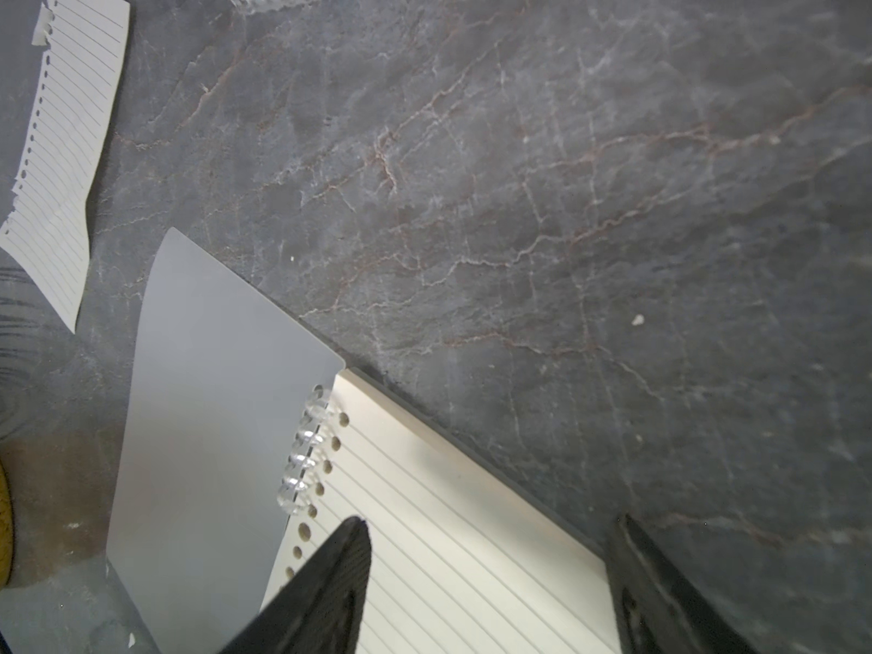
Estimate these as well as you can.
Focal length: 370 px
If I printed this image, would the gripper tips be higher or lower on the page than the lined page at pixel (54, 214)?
The gripper tips are lower in the image.
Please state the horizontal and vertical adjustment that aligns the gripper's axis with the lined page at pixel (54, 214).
You'd move 32.9 centimetres left and 3.5 centimetres up.
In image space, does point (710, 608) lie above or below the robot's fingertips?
Point (710, 608) appears below the robot's fingertips in the photo.
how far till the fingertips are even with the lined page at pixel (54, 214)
I'd say 21.5 centimetres.
